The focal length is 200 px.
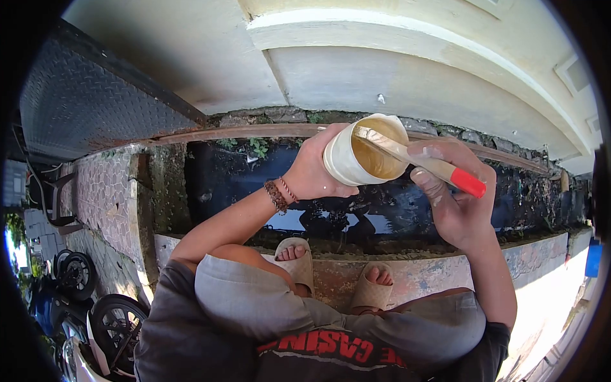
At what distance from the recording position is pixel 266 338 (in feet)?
0.643

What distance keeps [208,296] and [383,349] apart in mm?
253

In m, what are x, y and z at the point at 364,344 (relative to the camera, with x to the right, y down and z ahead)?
(0.082, 0.211, 0.202)

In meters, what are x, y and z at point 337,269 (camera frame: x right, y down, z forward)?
(0.093, 0.234, 0.550)

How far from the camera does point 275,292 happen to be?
212mm

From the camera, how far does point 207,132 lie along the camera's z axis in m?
0.583

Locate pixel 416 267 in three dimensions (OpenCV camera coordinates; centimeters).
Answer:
(35.1, 24.1, 51.8)

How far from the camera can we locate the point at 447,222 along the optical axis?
5.26 inches

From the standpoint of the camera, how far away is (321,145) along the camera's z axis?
0.270 metres

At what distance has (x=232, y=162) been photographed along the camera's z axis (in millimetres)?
951

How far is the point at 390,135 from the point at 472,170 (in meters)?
0.144

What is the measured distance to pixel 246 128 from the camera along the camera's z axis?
557mm

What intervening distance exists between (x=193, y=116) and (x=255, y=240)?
0.547m

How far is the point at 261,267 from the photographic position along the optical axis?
232mm

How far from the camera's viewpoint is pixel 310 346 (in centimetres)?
17.8

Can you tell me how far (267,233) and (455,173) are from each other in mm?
780

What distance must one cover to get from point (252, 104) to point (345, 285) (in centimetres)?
68.3
